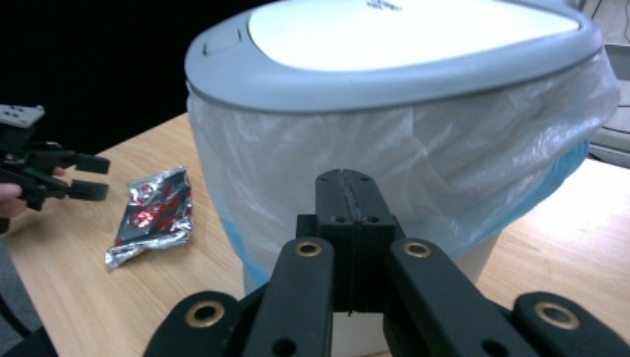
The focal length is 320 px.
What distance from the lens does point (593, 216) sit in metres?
0.38

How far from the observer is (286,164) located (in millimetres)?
137

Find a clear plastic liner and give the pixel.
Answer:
(415, 171)

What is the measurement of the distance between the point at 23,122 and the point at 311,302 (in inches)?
17.53

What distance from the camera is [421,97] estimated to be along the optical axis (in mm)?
120

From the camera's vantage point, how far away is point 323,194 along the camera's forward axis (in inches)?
3.62

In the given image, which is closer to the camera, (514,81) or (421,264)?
(421,264)

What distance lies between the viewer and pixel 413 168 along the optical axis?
135mm

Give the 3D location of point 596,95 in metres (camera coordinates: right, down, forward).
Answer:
(0.123, -0.036, 0.140)

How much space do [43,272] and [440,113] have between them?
0.47 metres

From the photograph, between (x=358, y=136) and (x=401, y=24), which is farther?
(x=401, y=24)

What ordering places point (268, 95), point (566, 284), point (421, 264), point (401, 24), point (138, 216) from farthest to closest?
point (138, 216)
point (566, 284)
point (401, 24)
point (268, 95)
point (421, 264)

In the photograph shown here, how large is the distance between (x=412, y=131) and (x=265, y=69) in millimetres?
64

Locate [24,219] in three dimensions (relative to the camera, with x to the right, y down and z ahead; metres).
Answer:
(-0.412, 0.059, 0.456)

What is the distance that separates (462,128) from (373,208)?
0.234ft

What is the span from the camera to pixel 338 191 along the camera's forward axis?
0.308 ft

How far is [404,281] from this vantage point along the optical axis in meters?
0.06

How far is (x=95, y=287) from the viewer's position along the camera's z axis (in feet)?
1.17
